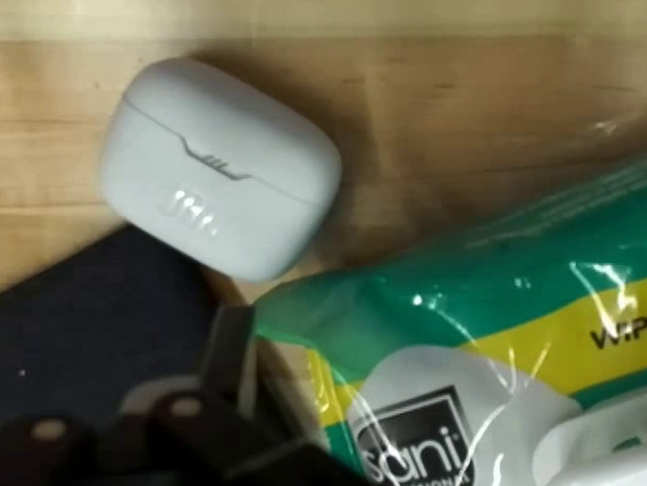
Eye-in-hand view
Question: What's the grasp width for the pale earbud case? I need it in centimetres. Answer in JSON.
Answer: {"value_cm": 6.0}

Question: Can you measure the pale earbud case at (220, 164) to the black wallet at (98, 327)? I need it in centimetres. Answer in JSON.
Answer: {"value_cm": 7.1}

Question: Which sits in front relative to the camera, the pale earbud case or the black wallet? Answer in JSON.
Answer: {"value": "pale earbud case"}

